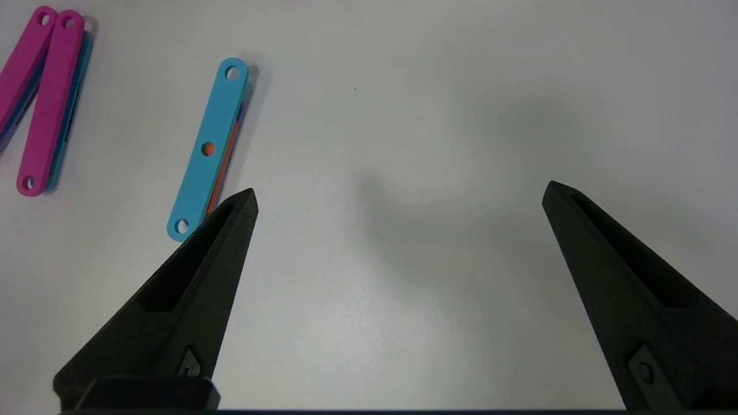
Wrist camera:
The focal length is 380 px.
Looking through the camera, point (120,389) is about 6 centimeters away.
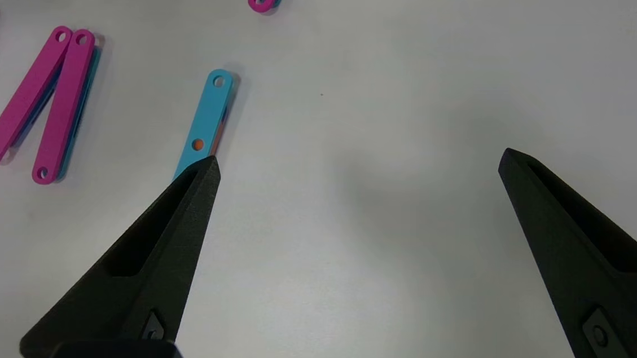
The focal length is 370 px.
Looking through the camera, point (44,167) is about 29 centimeters away.
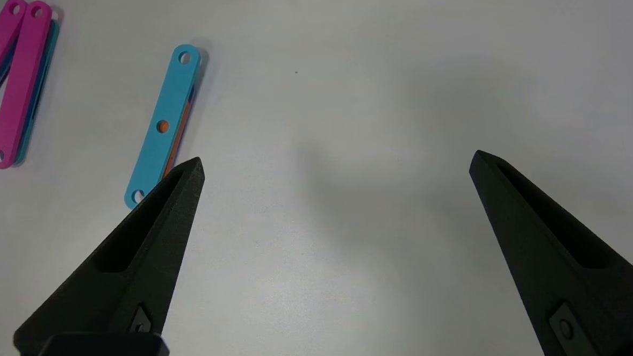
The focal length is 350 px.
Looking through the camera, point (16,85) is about 25 centimeters away.
